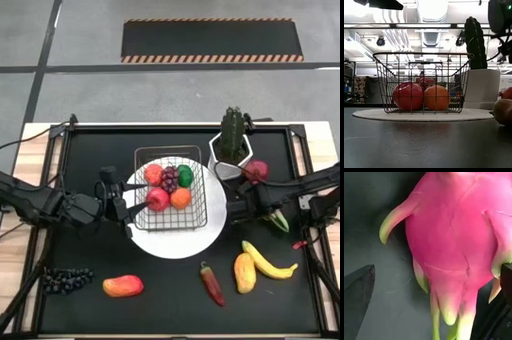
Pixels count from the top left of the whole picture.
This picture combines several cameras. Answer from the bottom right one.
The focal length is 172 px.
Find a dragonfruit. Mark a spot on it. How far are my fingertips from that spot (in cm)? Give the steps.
Where the fingertips would meet: at (441, 273), depth: about 10.9 cm
Dragonfruit: at (464, 229), depth: about 9.8 cm
Forward = object depth - fingertip depth = 9.8 - 10.9 = -1.1 cm
Right of the fingertips: about 1.3 cm
Down from the fingertips: about -2.7 cm
Total distance = sqrt(forward^2 + right^2 + down^2) = sqrt((-1.1)^2 + 1.3^2 + (-2.7)^2) = 3.2 cm
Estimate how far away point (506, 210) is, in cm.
9.8
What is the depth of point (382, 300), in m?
0.16
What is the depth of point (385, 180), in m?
0.14
